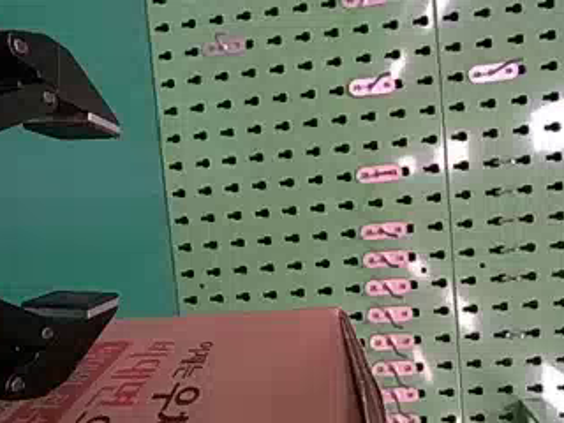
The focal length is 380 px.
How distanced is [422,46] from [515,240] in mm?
357

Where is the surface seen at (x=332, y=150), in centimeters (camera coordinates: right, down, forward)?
(8.5, -10.4, 65.1)

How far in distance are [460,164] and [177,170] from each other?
0.50 meters

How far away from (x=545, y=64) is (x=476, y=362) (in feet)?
1.68

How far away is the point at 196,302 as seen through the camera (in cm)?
69.8

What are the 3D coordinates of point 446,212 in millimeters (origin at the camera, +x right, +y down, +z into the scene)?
(277, 1, 642)

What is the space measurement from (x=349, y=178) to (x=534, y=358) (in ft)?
1.47

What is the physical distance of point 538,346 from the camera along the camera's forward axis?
644 mm

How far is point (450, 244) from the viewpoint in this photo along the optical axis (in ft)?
2.12

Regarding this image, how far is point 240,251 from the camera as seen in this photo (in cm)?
67.7

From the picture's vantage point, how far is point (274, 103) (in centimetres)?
65.3

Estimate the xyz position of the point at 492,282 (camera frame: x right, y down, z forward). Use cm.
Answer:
(35.6, 12.1, 64.2)

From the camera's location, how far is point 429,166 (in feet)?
2.15

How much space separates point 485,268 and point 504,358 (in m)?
0.16

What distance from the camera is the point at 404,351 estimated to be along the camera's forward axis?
66.5cm

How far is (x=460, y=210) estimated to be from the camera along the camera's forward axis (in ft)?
2.10

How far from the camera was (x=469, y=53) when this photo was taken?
2.037 ft

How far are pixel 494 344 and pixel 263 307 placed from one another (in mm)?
403
